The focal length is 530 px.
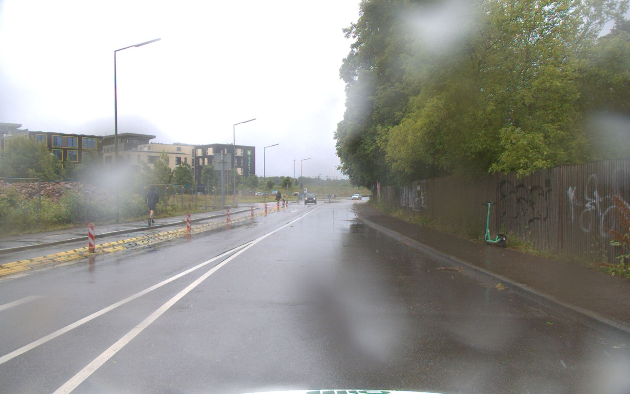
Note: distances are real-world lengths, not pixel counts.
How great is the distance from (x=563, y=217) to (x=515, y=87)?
499 cm

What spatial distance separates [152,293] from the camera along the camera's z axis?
25.6 feet

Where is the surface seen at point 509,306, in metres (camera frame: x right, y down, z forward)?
(2.63, 1.49, 7.39)

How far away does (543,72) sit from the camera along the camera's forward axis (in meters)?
14.5

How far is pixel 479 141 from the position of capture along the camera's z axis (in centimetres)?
1507

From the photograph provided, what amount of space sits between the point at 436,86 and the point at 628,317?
35.6ft

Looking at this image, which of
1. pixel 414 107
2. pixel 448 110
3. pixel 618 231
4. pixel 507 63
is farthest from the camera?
pixel 414 107

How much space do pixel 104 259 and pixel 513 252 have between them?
1023 centimetres

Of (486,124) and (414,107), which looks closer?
(486,124)

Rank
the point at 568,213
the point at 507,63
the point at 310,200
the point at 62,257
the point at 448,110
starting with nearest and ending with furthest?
the point at 568,213, the point at 62,257, the point at 507,63, the point at 448,110, the point at 310,200

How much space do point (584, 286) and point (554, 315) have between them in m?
1.56

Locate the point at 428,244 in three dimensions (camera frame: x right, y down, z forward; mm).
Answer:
(3076, 1388, 15127)

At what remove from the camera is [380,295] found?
316 inches

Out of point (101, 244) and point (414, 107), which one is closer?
point (101, 244)

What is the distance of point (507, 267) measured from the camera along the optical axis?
10.5 m

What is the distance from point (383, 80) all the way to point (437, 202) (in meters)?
6.31

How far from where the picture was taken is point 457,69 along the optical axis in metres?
16.6

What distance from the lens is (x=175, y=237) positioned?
19.9 metres

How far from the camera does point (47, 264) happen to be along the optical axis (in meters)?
11.5

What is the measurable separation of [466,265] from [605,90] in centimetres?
1016

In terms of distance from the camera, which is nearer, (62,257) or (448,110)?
(62,257)

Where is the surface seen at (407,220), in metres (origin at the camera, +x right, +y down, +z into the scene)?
(4.39, 1.28, 26.73)

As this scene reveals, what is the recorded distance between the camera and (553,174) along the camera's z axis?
42.6 ft
